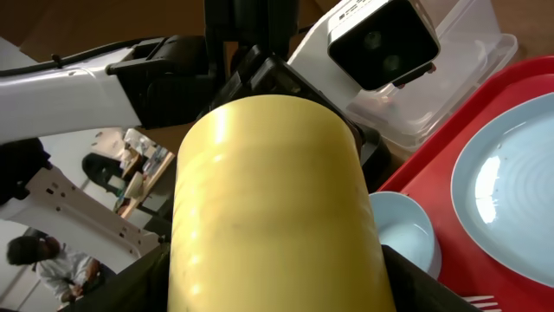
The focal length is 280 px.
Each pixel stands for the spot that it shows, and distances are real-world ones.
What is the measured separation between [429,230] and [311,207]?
25.9 cm

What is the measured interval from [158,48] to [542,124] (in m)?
0.360

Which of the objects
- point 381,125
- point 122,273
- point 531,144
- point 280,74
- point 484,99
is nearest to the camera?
point 122,273

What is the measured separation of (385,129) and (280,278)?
1.353ft

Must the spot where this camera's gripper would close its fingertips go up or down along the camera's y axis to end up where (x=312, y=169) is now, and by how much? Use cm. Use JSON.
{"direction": "up", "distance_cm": 3.1}

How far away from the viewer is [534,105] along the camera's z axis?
0.278 m

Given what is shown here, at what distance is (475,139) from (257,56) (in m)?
0.271

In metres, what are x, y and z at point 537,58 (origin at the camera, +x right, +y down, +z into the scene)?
(0.287, -0.105, 0.304)

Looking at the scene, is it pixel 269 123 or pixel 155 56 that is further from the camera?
pixel 155 56

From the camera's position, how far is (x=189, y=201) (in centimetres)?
8.1

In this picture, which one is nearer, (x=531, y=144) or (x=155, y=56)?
(x=155, y=56)

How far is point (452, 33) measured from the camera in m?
0.312

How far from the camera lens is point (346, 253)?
71 mm

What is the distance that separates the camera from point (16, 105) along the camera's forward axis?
224mm

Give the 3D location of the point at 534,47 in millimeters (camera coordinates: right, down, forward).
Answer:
(308, -128, 330)

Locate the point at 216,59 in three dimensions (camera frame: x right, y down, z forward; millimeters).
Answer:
(-42, -70, 204)

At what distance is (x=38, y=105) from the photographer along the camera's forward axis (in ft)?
0.730

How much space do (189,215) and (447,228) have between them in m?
0.301

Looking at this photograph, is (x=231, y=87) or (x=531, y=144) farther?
(x=531, y=144)

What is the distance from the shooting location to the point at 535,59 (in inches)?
12.04

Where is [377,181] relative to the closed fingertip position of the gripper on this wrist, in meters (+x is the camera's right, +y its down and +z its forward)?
(0.143, 0.002, 0.294)

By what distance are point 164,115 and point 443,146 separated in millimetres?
320

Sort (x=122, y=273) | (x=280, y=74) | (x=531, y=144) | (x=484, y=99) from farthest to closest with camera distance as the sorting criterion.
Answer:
(x=484, y=99) → (x=531, y=144) → (x=280, y=74) → (x=122, y=273)

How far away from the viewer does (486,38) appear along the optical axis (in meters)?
0.342

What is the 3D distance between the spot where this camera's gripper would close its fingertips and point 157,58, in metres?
0.169

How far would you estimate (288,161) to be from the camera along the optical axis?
0.077m

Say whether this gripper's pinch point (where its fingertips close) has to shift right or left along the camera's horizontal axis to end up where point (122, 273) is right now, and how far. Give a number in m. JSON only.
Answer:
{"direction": "left", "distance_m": 0.038}
